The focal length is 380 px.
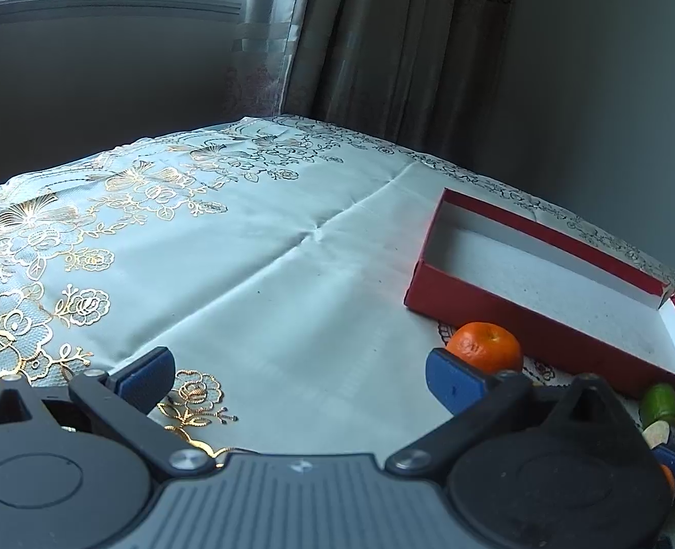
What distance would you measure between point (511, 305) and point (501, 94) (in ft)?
4.019

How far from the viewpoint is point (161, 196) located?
30.2cm

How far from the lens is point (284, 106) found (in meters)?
0.714

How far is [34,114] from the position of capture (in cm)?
53.8

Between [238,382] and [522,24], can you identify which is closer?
[238,382]

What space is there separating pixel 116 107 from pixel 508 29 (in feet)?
4.101

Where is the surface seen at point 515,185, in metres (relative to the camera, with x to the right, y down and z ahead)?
(0.622, -0.298, 1.191)

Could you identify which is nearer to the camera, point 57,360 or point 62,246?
point 57,360

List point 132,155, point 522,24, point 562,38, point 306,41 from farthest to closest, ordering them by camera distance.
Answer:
1. point 522,24
2. point 562,38
3. point 306,41
4. point 132,155

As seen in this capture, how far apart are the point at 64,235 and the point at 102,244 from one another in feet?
0.114

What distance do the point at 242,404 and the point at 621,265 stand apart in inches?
16.20

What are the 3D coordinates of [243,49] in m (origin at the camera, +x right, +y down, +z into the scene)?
(-0.193, -0.483, 0.699)

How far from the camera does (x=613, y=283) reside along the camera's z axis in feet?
1.137

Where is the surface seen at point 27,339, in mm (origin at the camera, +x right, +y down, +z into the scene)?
(-154, 35, 142)

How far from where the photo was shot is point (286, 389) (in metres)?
0.171

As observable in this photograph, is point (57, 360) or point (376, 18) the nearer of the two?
point (57, 360)

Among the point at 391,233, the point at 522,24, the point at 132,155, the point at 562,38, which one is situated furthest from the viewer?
the point at 522,24

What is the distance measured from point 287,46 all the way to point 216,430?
2.388ft

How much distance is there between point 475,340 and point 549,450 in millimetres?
136

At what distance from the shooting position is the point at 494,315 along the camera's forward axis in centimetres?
22.3

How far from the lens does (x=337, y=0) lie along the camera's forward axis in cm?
63.3

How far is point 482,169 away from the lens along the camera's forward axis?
4.195 feet

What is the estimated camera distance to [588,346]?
0.206 meters
